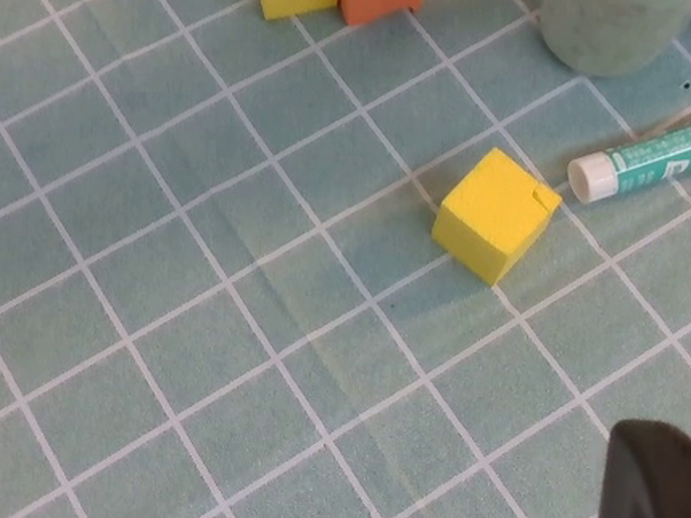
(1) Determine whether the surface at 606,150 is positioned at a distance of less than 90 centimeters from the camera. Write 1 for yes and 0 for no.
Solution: 1
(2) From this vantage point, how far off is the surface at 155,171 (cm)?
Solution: Somewhere near 42.9 centimeters.
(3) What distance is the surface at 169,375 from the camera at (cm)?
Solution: Maybe 39.6 centimeters.
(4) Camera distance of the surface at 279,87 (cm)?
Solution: It's about 44.7 centimeters away.
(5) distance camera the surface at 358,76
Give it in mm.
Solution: I'd estimate 451 millimeters.
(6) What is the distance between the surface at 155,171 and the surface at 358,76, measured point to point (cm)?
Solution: 10.3 centimeters or so.
